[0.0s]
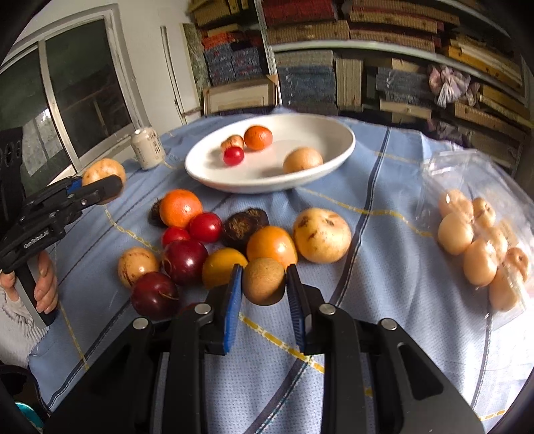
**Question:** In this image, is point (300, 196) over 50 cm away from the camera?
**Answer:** No

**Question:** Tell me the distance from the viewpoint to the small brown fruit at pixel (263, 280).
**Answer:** 10.4 cm

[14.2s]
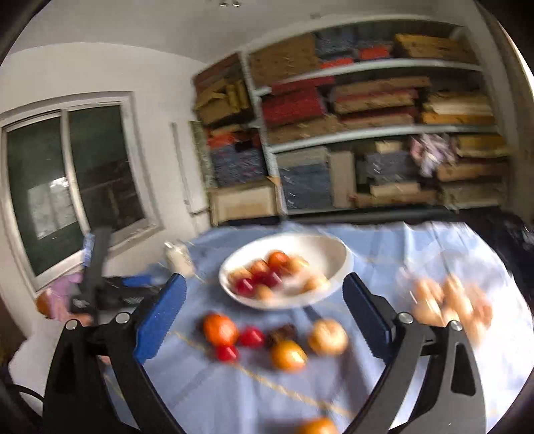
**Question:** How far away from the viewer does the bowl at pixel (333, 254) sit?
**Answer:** 40.3 cm

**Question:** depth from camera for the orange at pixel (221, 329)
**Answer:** 25.6 cm

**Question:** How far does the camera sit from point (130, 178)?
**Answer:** 132.0 cm

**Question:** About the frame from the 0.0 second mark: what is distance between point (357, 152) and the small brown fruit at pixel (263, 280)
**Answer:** 26.0 cm

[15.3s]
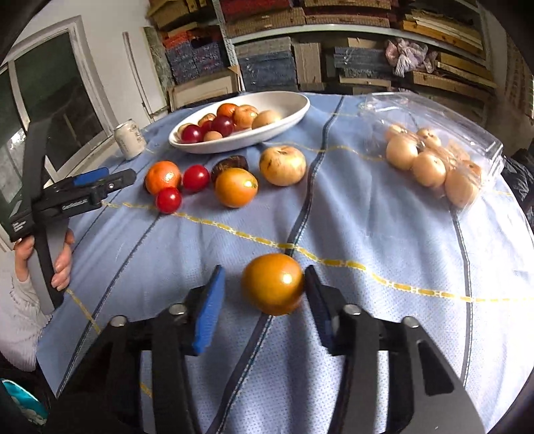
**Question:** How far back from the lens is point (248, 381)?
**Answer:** 9.5 cm

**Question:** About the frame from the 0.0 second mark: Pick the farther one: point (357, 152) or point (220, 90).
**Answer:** Point (220, 90)

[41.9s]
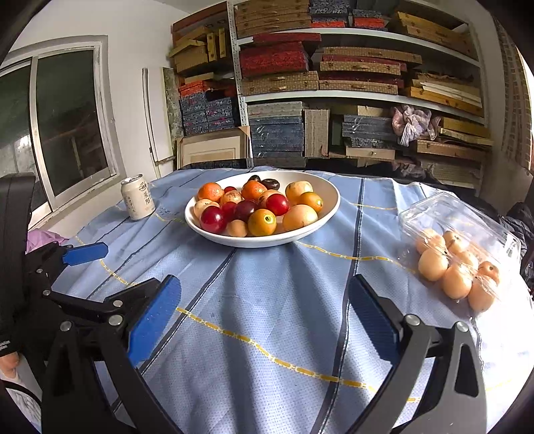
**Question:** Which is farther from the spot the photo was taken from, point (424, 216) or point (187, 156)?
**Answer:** Point (187, 156)

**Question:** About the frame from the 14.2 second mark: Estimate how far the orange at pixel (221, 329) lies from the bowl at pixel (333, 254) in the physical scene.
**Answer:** 26.7 cm

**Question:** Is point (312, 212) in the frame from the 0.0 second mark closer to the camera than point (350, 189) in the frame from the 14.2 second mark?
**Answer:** Yes

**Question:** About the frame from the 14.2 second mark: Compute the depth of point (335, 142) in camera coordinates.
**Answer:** 127.3 cm

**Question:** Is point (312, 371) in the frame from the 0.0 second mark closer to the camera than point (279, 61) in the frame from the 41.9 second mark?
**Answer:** Yes

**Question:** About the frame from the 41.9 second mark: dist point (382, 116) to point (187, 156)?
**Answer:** 152.8 cm

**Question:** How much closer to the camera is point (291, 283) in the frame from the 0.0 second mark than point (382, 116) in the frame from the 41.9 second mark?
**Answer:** 100.5 cm

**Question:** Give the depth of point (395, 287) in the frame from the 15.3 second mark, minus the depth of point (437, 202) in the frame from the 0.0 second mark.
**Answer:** -5.5 cm

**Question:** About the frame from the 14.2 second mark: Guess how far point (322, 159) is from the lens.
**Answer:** 136.9 cm

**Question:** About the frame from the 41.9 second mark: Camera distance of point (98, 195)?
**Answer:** 99.1 cm

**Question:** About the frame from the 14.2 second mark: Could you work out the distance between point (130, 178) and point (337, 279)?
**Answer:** 159.0 cm

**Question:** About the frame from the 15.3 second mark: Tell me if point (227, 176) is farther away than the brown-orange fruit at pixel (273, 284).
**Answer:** Yes

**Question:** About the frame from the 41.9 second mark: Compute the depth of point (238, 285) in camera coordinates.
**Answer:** 21.8 cm

